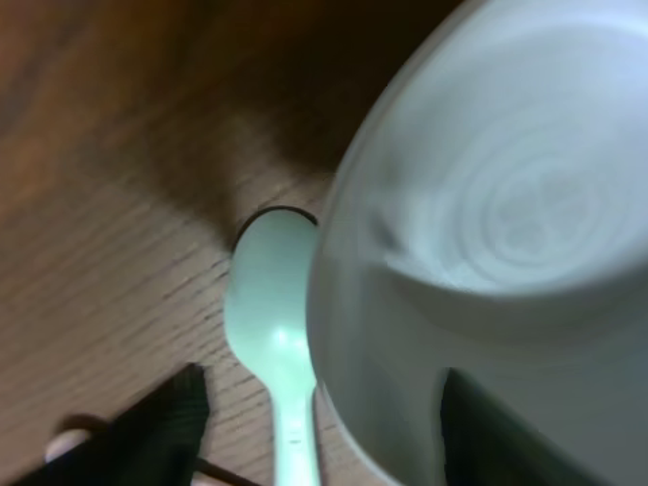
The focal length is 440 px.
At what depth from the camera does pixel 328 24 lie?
0.307 ft

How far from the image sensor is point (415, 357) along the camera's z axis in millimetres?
105

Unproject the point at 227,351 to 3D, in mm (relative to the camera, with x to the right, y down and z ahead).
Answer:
(-28, 32, 129)

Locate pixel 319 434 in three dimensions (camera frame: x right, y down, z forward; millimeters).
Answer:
(-2, 63, 144)

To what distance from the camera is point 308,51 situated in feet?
0.31

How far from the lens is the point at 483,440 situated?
2.81 inches

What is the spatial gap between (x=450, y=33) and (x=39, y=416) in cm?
16.0

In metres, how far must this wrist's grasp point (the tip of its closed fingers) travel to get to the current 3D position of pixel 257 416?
0.05

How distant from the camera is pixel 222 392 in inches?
5.35

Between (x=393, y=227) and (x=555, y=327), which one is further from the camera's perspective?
(x=555, y=327)

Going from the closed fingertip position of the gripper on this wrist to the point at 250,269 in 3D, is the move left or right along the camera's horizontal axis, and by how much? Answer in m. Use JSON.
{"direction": "left", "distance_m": 0.018}

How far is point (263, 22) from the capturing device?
0.09 metres

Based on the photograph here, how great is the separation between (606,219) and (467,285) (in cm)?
3.9

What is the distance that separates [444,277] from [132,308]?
0.283 ft

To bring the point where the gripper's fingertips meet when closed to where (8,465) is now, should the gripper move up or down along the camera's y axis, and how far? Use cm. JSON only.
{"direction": "down", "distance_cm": 4.1}

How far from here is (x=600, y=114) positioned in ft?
0.33

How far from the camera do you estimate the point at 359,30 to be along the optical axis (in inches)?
3.71

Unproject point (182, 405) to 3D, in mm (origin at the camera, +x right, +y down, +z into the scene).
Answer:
(-28, 33, 88)

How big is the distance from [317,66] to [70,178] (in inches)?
2.58

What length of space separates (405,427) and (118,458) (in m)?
0.06

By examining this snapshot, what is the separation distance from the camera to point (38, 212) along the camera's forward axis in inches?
4.29

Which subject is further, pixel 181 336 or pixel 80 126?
pixel 181 336

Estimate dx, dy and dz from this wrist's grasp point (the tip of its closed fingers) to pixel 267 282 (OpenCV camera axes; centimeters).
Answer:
(-1.3, -2.4, 1.9)

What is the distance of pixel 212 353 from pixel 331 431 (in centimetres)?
4.8

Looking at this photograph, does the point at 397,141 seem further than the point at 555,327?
No
